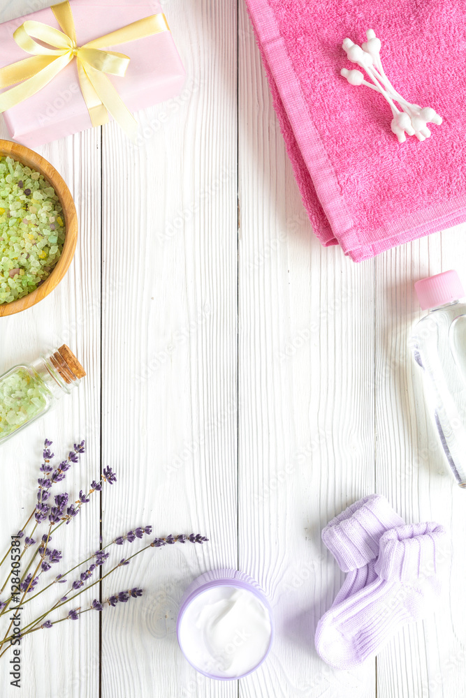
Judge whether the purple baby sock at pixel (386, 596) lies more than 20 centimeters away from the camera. yes
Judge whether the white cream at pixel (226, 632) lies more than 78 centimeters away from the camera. no
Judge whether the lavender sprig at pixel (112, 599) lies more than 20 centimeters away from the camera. yes
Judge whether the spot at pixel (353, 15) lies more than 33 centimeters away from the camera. yes
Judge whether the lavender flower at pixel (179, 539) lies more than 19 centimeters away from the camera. yes
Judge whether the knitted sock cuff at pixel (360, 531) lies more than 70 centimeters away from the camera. no
